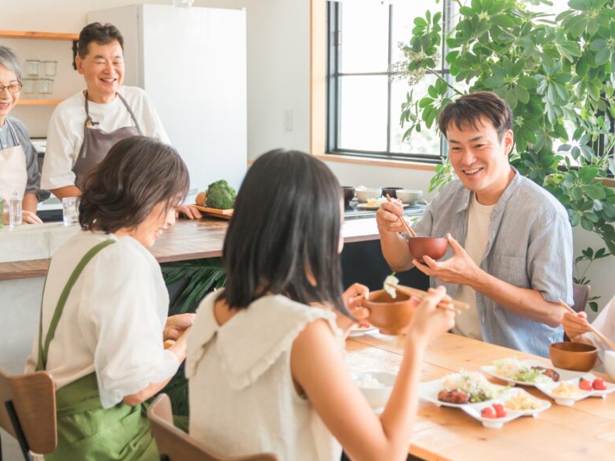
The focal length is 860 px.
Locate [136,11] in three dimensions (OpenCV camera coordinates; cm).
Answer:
(-103, -132, 522)

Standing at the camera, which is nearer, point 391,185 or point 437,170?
point 437,170

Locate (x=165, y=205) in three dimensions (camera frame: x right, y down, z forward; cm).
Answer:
(-31, -5, 189)

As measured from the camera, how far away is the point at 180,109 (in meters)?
5.43

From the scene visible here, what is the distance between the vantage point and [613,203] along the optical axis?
3.61 meters

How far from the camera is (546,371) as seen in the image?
1854 mm

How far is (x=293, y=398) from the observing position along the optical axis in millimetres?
1355

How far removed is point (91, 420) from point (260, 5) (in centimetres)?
487

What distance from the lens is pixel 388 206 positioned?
2596mm

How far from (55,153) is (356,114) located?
8.78ft

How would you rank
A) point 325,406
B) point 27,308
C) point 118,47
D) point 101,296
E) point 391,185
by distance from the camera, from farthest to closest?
point 391,185, point 118,47, point 27,308, point 101,296, point 325,406

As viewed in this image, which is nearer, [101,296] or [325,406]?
[325,406]

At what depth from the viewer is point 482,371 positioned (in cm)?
192

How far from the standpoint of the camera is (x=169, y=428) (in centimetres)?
138

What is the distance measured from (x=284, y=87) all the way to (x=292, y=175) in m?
4.88

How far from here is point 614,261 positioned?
383 centimetres

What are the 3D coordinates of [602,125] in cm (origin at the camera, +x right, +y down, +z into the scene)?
(128, -46, 370)

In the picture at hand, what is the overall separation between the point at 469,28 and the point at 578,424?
2.39m

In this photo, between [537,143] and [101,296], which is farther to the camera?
[537,143]

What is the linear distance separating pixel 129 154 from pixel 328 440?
789 millimetres

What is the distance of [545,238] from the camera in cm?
243

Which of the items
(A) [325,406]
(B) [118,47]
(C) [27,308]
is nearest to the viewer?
(A) [325,406]

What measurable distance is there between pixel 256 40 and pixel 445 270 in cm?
430
